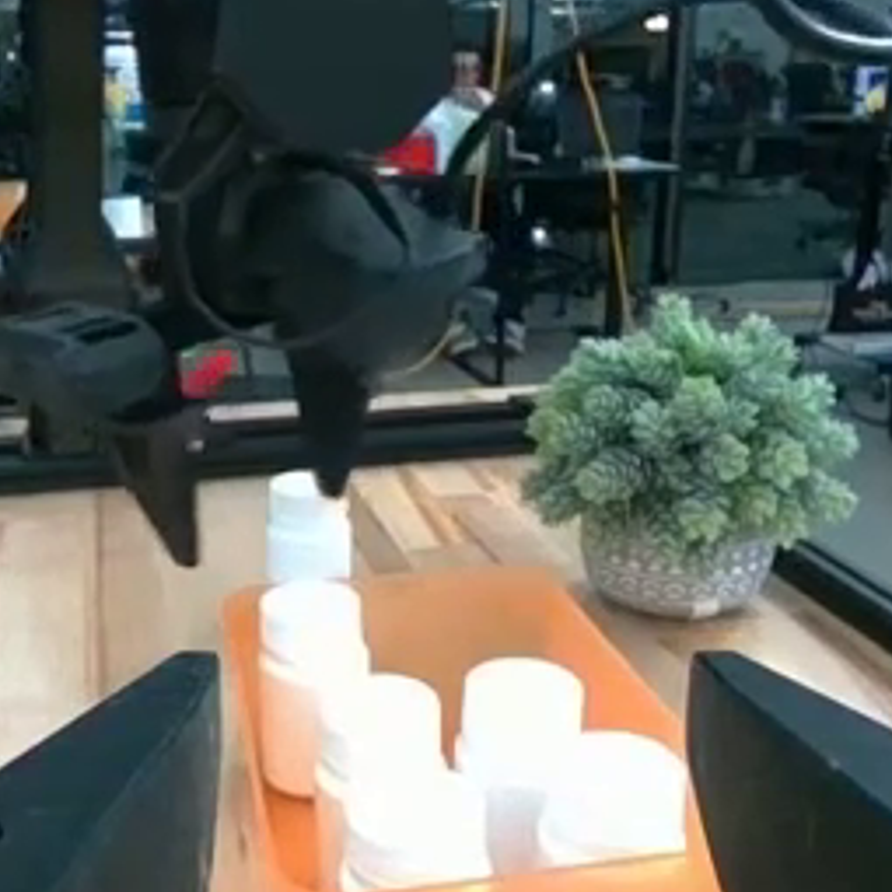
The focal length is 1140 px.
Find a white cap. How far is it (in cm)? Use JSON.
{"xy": [414, 809], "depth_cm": 30.4}
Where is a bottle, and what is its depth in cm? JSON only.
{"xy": [313, 610], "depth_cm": 40.4}
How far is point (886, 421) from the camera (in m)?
3.844
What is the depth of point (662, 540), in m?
0.502
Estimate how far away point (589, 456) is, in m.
0.511
